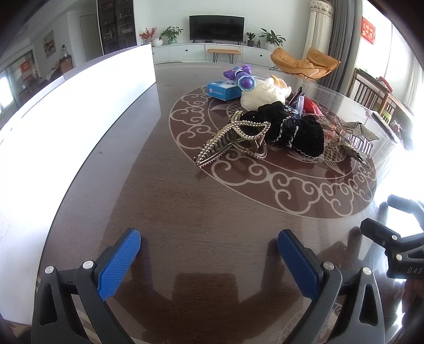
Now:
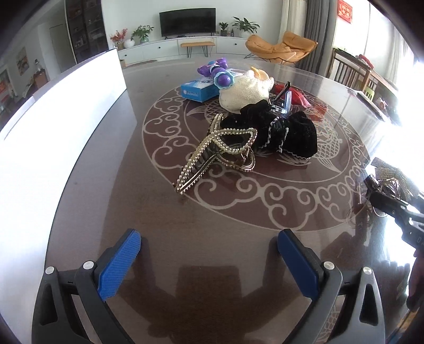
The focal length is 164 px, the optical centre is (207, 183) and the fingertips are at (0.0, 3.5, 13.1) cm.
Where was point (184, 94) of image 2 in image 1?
[210, 92]
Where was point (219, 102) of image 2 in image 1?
[241, 103]
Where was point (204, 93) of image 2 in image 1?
[228, 93]
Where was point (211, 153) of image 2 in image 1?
[229, 141]
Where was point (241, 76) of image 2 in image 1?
[262, 82]
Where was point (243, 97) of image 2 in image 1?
[262, 99]
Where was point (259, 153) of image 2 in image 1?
[271, 147]
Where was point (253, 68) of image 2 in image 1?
[273, 76]
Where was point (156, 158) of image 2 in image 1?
[180, 140]
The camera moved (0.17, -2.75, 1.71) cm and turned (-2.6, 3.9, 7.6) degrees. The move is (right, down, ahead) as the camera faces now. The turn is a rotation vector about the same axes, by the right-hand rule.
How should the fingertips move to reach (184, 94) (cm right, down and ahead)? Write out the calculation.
In image 1: (210, 92)
Lens distortion: too large to triangulate
Estimated depth ~ 21.8 cm
Right of the camera ~ -3.5 cm
Down from the camera ~ -13.4 cm
Offset = (right, down, depth) - fingertips = (-3.5, -13.4, 21.8) - (0.0, 3.5, 13.1) = (-3.5, -16.9, 8.7) cm
Between the fingers? no
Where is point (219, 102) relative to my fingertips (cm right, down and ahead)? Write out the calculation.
In image 1: (241, 103)
Lens distortion: too large to triangulate
Estimated depth ~ 20.4 cm
Right of the camera ~ 1.7 cm
Down from the camera ~ -11.1 cm
Offset = (right, down, depth) - fingertips = (1.7, -11.1, 20.4) - (0.0, 3.5, 13.1) = (1.7, -14.6, 7.3) cm
Between the fingers? no
